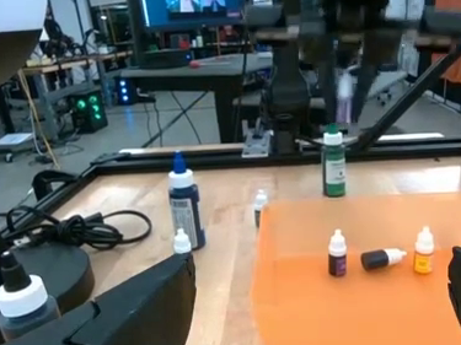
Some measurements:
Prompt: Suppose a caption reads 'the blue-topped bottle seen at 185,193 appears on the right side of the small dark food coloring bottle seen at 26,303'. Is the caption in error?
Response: No

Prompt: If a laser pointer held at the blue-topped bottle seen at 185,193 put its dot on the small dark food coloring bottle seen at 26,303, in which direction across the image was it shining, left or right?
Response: Left

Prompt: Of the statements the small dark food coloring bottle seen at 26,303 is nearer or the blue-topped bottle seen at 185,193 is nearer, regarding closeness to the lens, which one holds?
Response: The small dark food coloring bottle is nearer

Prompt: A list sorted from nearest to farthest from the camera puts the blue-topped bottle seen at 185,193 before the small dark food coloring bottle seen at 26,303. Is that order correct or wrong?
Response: Wrong

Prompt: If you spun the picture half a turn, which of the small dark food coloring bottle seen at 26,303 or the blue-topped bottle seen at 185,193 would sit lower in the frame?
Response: The blue-topped bottle

